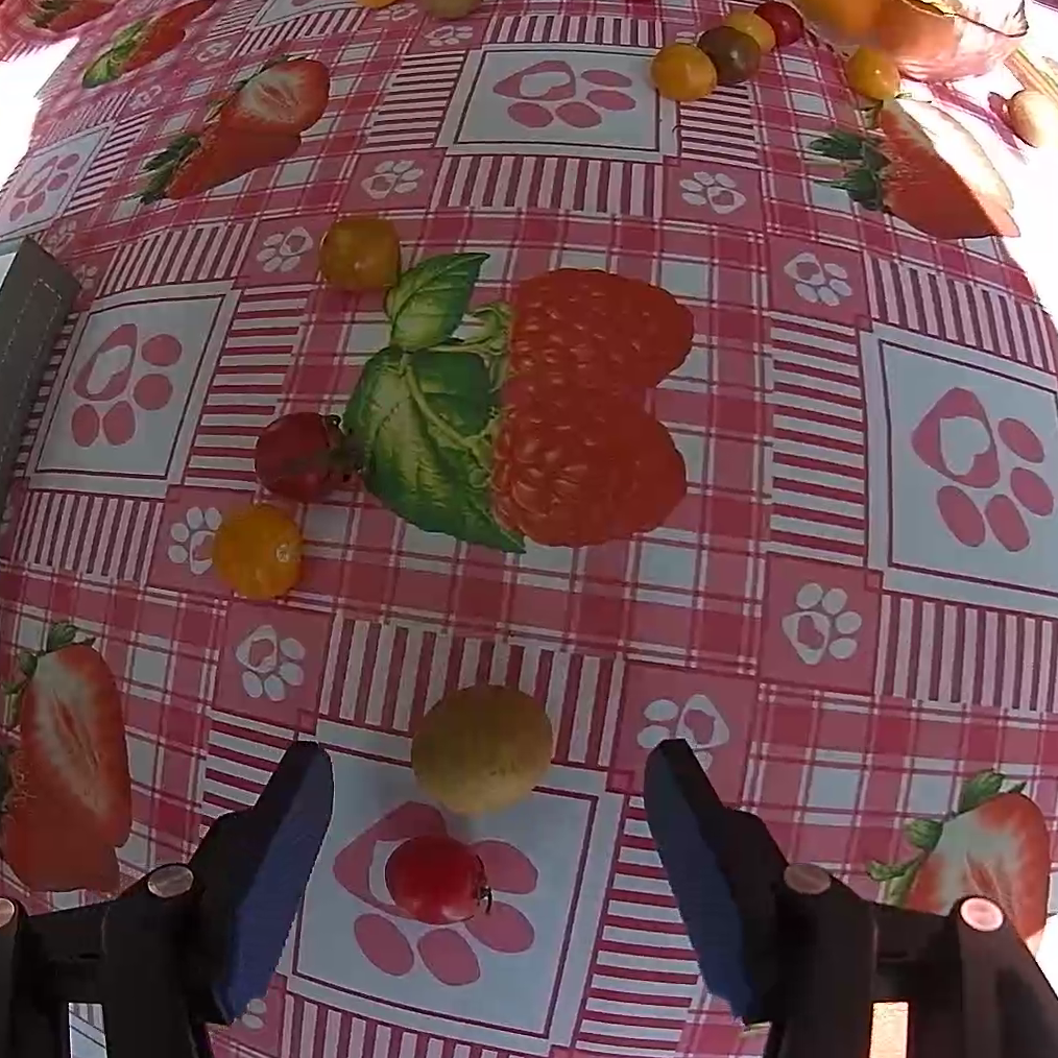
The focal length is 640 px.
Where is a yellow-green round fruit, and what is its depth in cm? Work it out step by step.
Pixel: (481, 748)
Opposite edges: (433, 797), (532, 698)
Span in pixels = sqrt((532 - 433)^2 + (797 - 698)^2) = 140 px
True span ≈ 2.8 cm
Distance from the camera = focal length * true span / span in pixels = 640 * 2.8 / 140 = 12.8 cm
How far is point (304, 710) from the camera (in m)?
0.147
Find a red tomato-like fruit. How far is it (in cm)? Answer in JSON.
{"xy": [435, 875], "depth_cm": 12.2}
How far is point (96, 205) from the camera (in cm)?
19.8
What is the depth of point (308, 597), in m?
0.151
